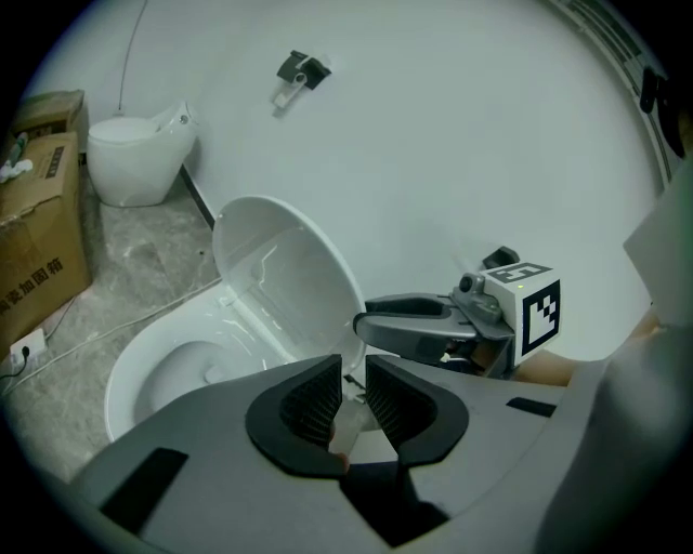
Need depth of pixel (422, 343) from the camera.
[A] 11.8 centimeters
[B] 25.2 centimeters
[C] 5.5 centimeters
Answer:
[A] 11.8 centimeters
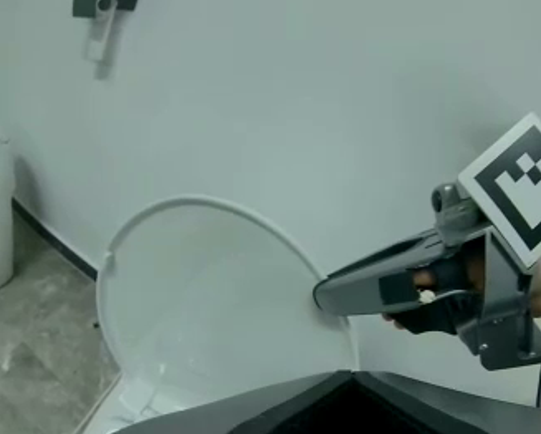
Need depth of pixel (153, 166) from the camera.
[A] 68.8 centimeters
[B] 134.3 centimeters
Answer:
[A] 68.8 centimeters
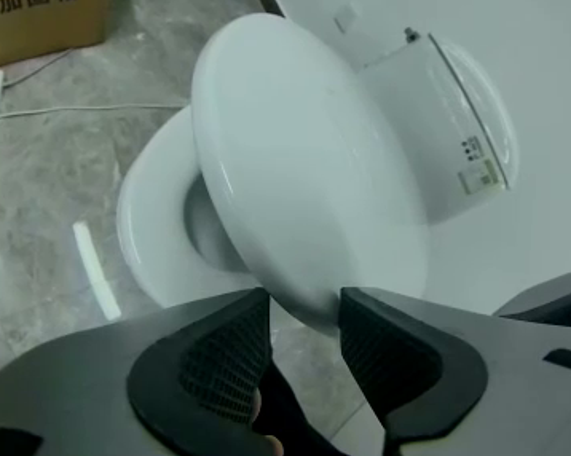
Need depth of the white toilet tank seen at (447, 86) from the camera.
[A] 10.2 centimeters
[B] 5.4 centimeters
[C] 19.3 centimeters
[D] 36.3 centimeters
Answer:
[D] 36.3 centimeters
